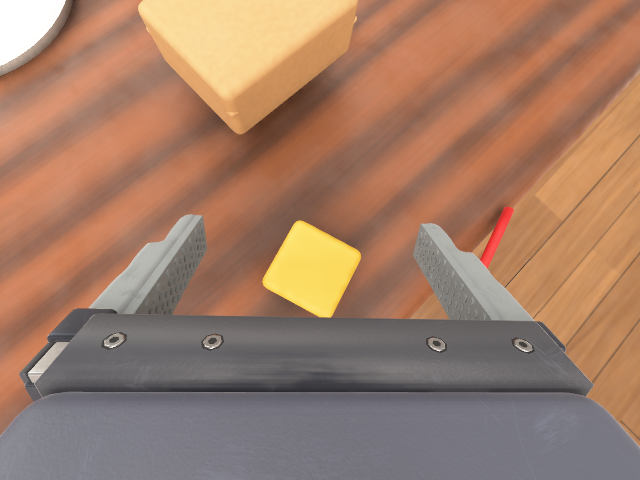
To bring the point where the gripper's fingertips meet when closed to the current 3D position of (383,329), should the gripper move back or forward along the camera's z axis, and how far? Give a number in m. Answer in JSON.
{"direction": "back", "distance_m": 0.089}

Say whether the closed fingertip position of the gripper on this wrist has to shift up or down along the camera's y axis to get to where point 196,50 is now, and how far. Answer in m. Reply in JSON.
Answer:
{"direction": "up", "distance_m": 0.115}

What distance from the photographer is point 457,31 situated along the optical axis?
299 millimetres

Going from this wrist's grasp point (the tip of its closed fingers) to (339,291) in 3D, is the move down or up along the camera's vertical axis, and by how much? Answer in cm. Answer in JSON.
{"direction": "down", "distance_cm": 3.4}

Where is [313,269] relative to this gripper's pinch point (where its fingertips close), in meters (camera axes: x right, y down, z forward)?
(-0.001, 0.021, 0.033)

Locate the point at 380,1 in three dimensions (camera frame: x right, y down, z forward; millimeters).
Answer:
(58, -229, 300)

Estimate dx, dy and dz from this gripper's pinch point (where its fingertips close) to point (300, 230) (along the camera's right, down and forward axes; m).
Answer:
(-0.009, -0.004, 0.038)

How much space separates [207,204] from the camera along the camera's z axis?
0.251 metres

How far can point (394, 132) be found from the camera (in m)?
0.275

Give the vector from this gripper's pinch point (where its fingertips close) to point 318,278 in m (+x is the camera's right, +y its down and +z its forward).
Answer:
(0.003, 0.026, 0.033)

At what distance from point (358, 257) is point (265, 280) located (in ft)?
0.200

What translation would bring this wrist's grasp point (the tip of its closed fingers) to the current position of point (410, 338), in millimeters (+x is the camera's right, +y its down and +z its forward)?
(25, 25, -91)

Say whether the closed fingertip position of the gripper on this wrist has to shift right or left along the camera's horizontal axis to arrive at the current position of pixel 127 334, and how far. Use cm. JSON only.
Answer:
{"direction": "left", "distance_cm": 3.9}

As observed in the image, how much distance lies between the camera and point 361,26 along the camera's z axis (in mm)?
293

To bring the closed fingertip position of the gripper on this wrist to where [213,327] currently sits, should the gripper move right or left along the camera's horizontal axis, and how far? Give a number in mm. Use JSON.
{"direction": "left", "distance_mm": 21}

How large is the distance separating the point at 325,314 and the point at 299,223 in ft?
0.197

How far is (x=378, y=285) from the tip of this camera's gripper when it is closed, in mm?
106

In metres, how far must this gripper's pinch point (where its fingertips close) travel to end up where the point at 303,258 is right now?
0.038

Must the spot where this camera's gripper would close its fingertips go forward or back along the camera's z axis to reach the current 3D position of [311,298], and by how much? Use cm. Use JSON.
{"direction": "forward", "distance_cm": 3.0}

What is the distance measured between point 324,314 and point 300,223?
0.060 metres
